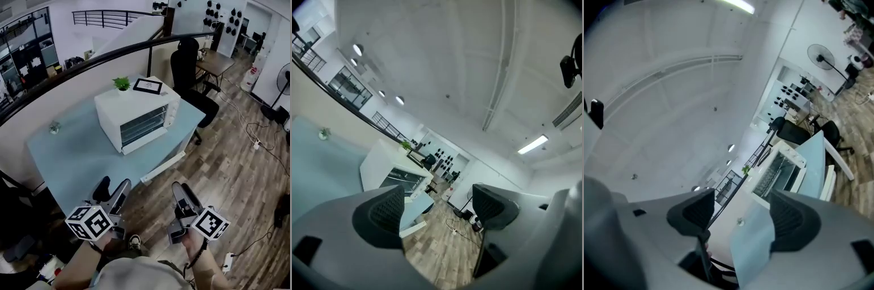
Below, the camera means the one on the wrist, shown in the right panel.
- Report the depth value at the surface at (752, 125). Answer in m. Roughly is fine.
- 4.69 m
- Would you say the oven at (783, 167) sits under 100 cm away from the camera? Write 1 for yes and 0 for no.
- 1
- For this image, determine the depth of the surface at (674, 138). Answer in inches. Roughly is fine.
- 112 in
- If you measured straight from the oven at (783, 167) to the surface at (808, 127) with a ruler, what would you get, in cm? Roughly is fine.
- 139 cm
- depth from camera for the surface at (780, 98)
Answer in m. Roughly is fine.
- 3.82 m
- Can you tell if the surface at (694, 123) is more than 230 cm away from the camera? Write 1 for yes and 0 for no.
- 1
